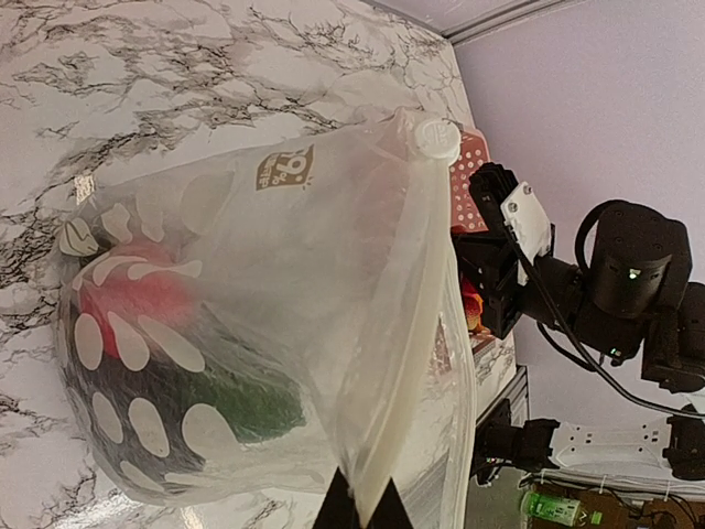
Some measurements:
(1) What depth would a depth sensor at the camera report for the spot at (145, 29)?
Solution: Around 0.250 metres
(2) What's the z-distance of the spot at (517, 194) from the camera?
Solution: Around 0.252 metres
(3) Answer this for the image: the spot at (626, 184) closer to the camera than the spot at (348, 77)? Return a boolean.
Solution: False
(4) The spot at (87, 74) vs the spot at (283, 31), which is nearer the lens?
Solution: The spot at (87, 74)
